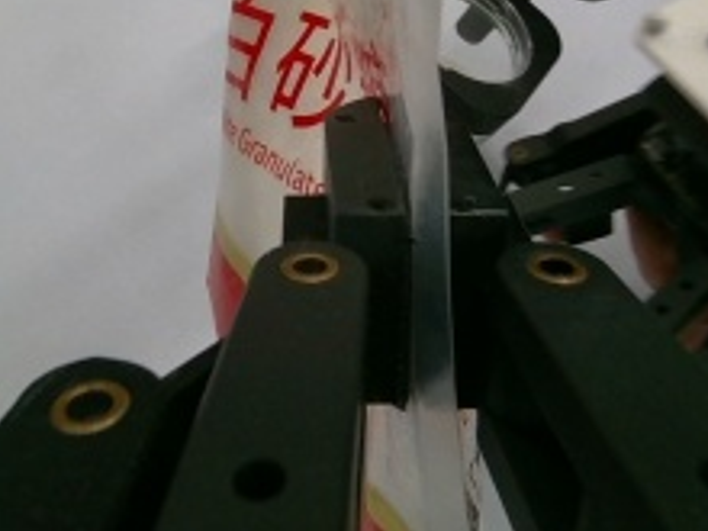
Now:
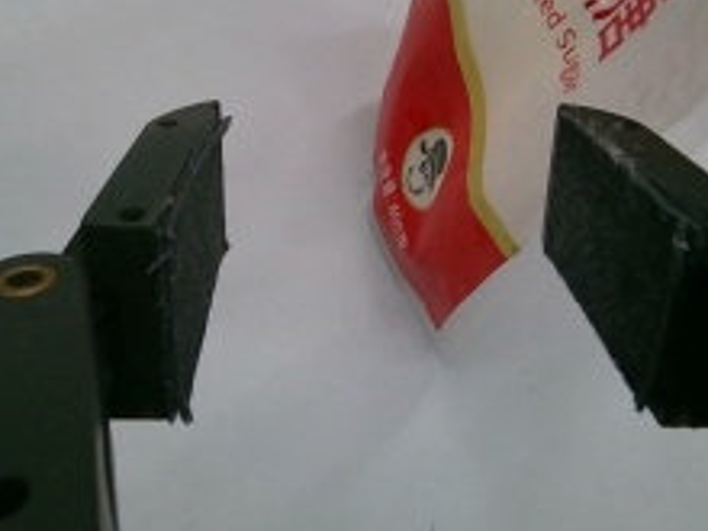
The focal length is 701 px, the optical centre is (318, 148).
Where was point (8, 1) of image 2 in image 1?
out of view
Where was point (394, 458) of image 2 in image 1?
out of view
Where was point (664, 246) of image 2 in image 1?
on the gripper
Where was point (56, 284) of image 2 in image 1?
on the gripper
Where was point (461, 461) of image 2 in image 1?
out of view
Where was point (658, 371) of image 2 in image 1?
on the gripper
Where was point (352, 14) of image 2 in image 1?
out of view
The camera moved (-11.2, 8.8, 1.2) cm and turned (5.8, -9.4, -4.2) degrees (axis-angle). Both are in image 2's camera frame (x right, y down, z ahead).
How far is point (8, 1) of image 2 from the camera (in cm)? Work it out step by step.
Same point in image 1: out of view, so can't triangulate
Estimated depth ≈ 23.1 cm
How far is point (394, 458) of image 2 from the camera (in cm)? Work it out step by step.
Same point in image 1: out of view, so can't triangulate
Estimated depth ≈ 18.2 cm
